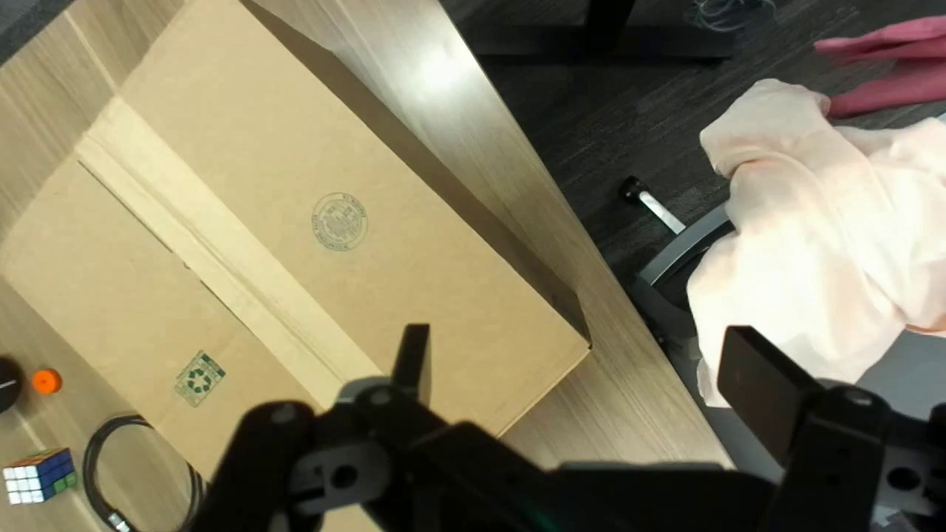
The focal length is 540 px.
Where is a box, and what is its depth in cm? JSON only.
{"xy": [443, 281], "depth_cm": 46.4}
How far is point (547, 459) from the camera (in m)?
0.75
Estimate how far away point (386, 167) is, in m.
0.46
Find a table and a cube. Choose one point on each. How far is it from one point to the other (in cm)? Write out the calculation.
Table: pixel (621, 409), depth ≈ 72.5 cm
Cube: pixel (37, 476), depth ≈ 79.4 cm
Gap in the image plane ≈ 84.3 cm
Depth gap = 79.4 − 72.5 = 6.9 cm
Total distance = √(gap in the image plane² + depth gap²) = √(84.3² + 6.9²) = 84.6 cm
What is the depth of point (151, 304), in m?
0.51
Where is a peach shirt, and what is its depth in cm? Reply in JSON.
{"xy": [820, 244], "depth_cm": 32.6}
